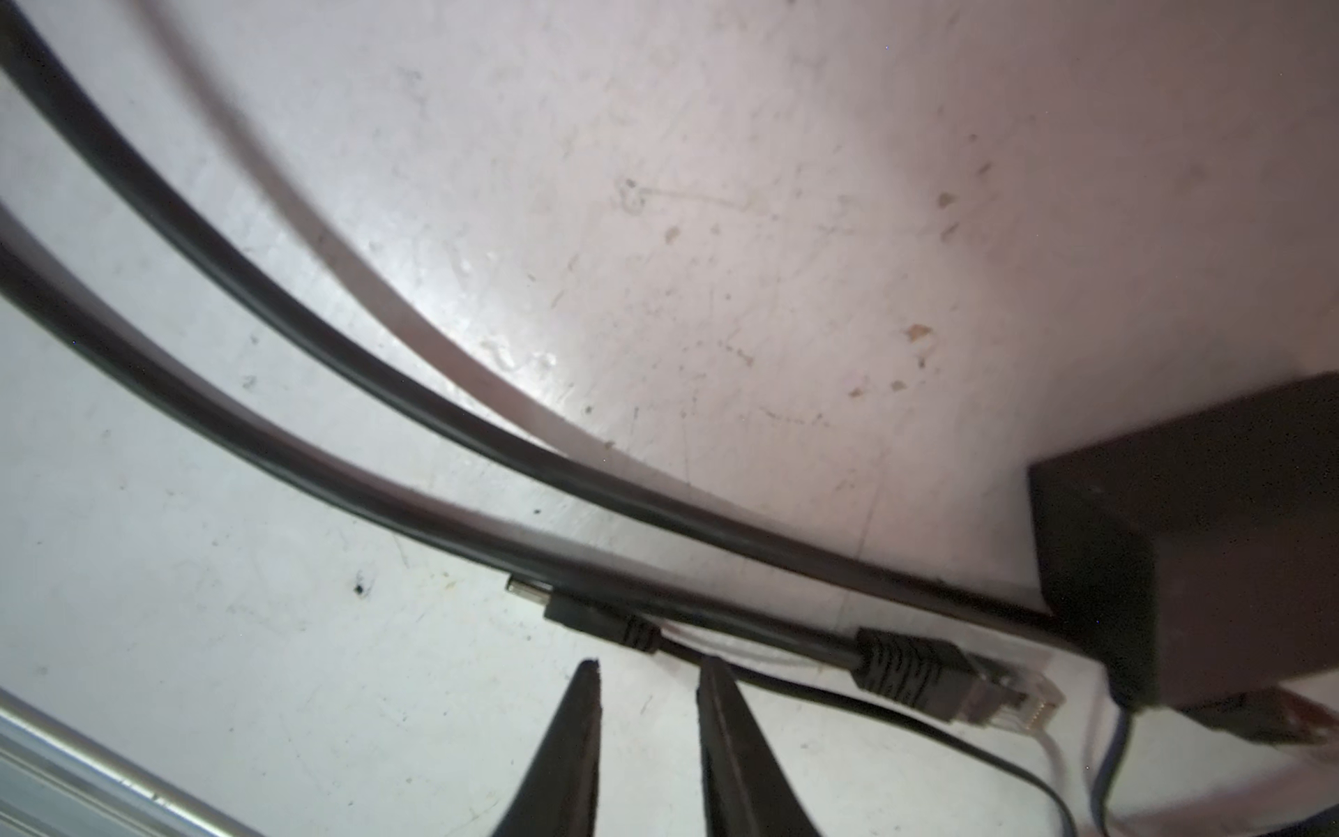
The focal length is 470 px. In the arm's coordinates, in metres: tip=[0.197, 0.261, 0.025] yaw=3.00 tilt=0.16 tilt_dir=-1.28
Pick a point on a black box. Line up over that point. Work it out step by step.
Black box: pixel (1194, 552)
Going straight down, the gripper lands at: (641, 639)
Gap right in the image ~ 0.083 m
Gap up in the image ~ 0.038 m
Image right, in the arm's axes = (cos(yaw), sin(yaw)) = (cos(3.00), sin(3.00)) = (-0.990, 0.141)
Image up, in the arm's axes = (-sin(yaw), cos(yaw)) = (-0.141, -0.990)
Move = gap right * image right + gap up * image up = 0.083 * (-0.990, 0.141) + 0.038 * (-0.141, -0.990) = (-0.088, -0.026) m
New position = tip + move = (0.197, 0.261) + (-0.088, -0.026) = (0.109, 0.235) m
Length of the move = sqrt((-0.088)**2 + (-0.026)**2) = 0.092 m
Lined up before the move (within 0.02 m)? 0.092 >= 0.02, so no
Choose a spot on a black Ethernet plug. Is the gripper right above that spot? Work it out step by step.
Black Ethernet plug: pixel (912, 670)
Going straight down, the gripper lands at: (641, 639)
Gap right in the image ~ 0.057 m
Gap up in the image ~ 0.000 m
Image right, in the arm's axes = (cos(yaw), sin(yaw)) = (cos(3.00), sin(3.00)) = (-0.990, 0.141)
Image up, in the arm's axes = (-sin(yaw), cos(yaw)) = (-0.141, -0.990)
Move = gap right * image right + gap up * image up = 0.057 * (-0.990, 0.141) + 0.000 * (-0.141, -0.990) = (-0.056, 0.008) m
New position = tip + move = (0.197, 0.261) + (-0.056, 0.008) = (0.141, 0.269) m
Length of the move = sqrt((-0.056)**2 + 0.008**2) = 0.057 m
Lined up (within 0.02 m)? 0.057 >= 0.02, so no
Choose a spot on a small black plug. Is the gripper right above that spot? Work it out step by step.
Small black plug: pixel (579, 616)
Going straight down, the gripper lands at: (641, 639)
Gap right in the image ~ -0.014 m
Gap up in the image ~ 0.006 m
Image right, in the arm's axes = (cos(yaw), sin(yaw)) = (cos(3.00), sin(3.00)) = (-0.990, 0.141)
Image up, in the arm's axes = (-sin(yaw), cos(yaw)) = (-0.141, -0.990)
Move = gap right * image right + gap up * image up = -0.014 * (-0.990, 0.141) + 0.006 * (-0.141, -0.990) = (0.013, -0.008) m
New position = tip + move = (0.197, 0.261) + (0.013, -0.008) = (0.210, 0.253) m
Length of the move = sqrt(0.013**2 + (-0.008)**2) = 0.015 m
Lined up (within 0.02 m)? 0.015 < 0.02, so yes
